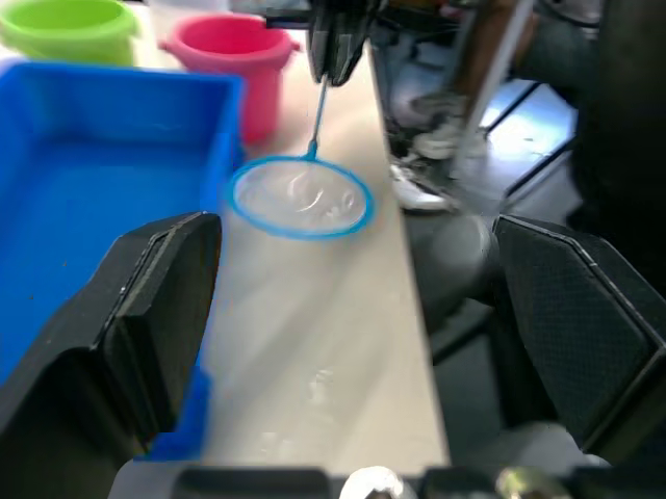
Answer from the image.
Camera distance of pixel column 379, row 289 (millimeters)?
=> 309
In this picture, how far from the camera is pixel column 416, row 322 (millimeters)?
=> 296
depth of pixel column 278, row 262
Give it in millimeters.
=> 312
which is nearer, pixel column 162, row 424 or pixel column 201, row 455
=> pixel column 162, row 424
What is the depth value of pixel column 176, row 256 (millimeters)?
=> 68
Camera-to-pixel column 158, row 353 range (millimeters)?
=> 62
Give an estimate of the distance between pixel column 158, row 353 and pixel column 162, row 424. Give it in millimeters.
=> 16
